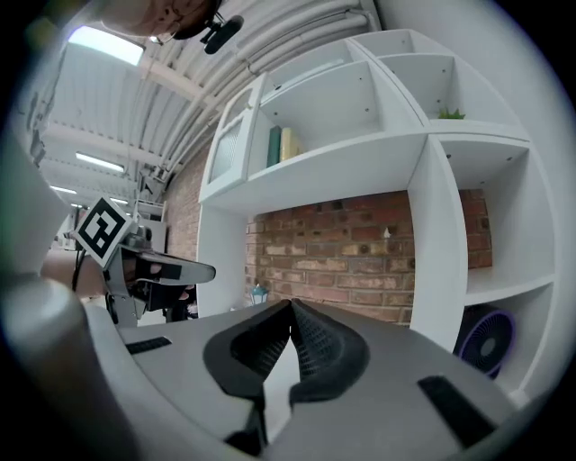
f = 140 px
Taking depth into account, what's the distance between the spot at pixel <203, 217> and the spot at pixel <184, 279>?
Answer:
455 mm
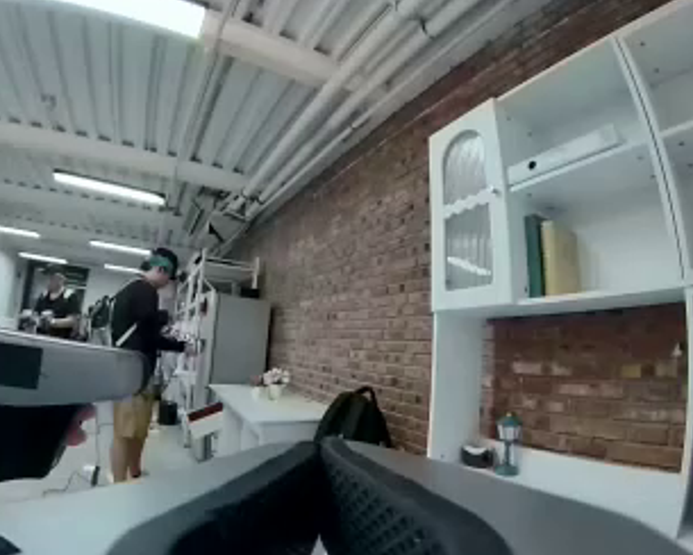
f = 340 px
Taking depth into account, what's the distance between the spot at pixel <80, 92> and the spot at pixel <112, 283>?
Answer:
3080 mm
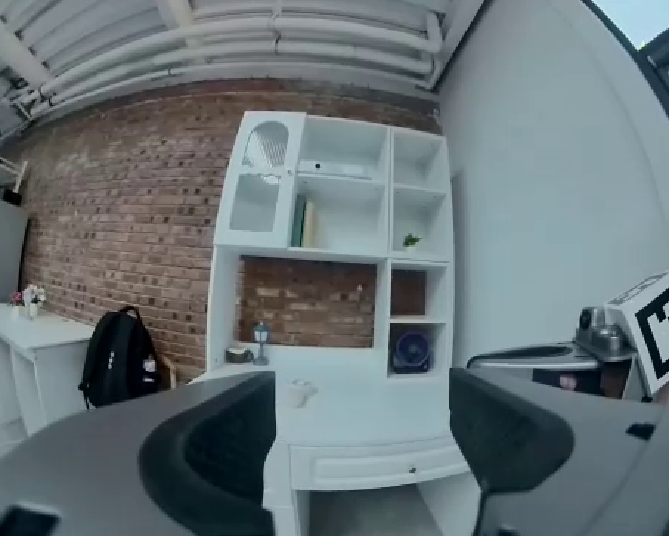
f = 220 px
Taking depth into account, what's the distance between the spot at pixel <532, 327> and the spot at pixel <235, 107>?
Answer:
2079 mm
